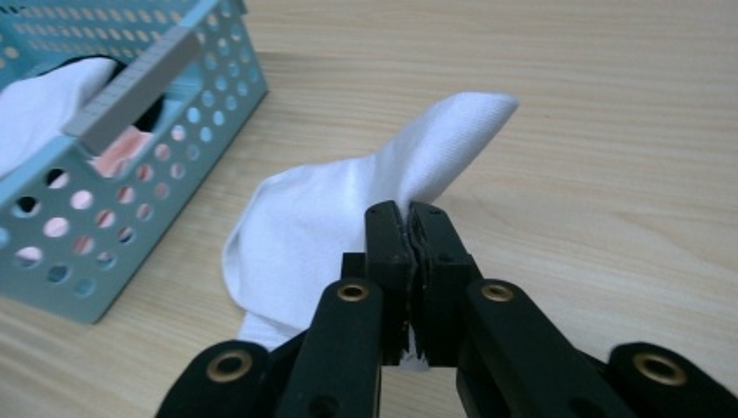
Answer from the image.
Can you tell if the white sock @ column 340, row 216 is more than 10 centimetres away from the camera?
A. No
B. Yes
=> B. Yes
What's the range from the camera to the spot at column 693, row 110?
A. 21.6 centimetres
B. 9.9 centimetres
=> A. 21.6 centimetres
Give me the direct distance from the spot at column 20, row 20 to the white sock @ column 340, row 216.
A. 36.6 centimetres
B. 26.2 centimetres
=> A. 36.6 centimetres
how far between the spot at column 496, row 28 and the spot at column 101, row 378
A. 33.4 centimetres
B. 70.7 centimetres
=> A. 33.4 centimetres
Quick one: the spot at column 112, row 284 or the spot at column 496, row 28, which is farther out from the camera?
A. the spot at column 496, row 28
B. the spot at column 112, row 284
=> A. the spot at column 496, row 28
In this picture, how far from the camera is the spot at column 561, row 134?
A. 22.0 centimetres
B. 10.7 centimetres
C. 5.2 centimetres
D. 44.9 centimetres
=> A. 22.0 centimetres
